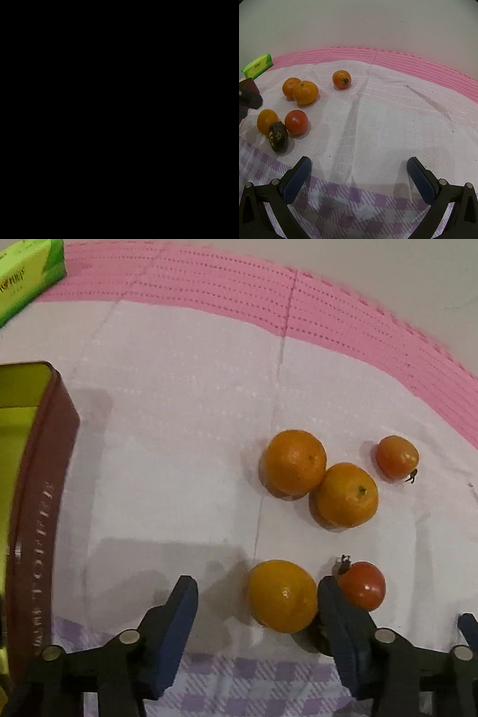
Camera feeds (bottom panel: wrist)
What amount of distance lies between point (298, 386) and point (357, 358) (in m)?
0.09

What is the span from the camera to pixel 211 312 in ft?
0.71

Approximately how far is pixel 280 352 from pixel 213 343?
0.06 metres

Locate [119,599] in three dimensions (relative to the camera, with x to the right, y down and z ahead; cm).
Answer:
(-6.6, 6.4, 13.2)

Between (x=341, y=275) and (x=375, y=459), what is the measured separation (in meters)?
0.25

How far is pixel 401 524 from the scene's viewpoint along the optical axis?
0.18 metres

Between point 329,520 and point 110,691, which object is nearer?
point 110,691

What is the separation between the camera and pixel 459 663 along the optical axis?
0.05m

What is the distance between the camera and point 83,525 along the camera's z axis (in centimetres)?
14.1

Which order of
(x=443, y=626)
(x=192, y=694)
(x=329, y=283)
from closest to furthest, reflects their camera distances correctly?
(x=192, y=694) → (x=443, y=626) → (x=329, y=283)

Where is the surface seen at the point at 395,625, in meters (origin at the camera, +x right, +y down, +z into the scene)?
(0.111, 0.103, 0.157)

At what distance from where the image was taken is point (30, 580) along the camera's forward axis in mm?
100

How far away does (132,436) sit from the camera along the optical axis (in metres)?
0.17

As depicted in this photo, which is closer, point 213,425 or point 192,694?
point 192,694

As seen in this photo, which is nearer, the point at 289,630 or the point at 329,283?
the point at 289,630

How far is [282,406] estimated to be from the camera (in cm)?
19.6

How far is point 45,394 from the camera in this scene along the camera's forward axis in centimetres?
11.1

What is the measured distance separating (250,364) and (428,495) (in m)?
0.18

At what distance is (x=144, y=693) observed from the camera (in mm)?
59

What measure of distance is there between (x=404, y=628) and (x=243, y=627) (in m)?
0.12

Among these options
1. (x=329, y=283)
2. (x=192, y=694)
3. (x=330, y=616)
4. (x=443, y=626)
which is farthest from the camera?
(x=329, y=283)

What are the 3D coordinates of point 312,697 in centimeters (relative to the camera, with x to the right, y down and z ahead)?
(4.4, 13.6, 13.1)
